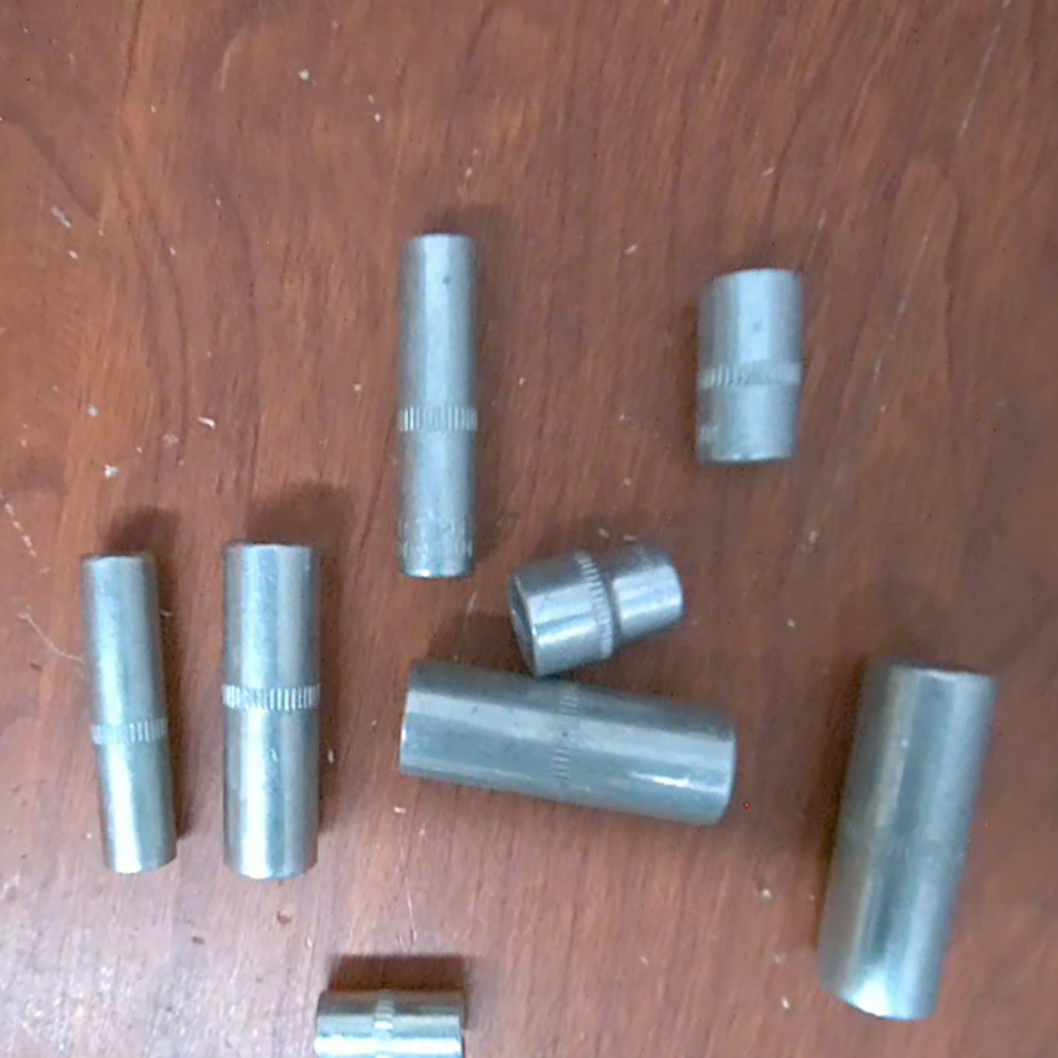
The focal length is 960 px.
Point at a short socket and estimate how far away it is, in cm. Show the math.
Pixel: (589, 600)
Edges: (513, 627), (679, 577)
Apparent size = √((679 - 513)² + (627 - 577)²) = 173 px
Actual size ≈ 2.4 cm
Distance from the camera = focal length · actual size / apparent size = 960 · 2.4 / 173 = 13.3 cm
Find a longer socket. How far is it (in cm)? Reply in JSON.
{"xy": [266, 570], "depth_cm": 13.9}
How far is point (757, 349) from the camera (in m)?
0.130
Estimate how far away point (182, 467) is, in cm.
15.1
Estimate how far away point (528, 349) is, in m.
0.145
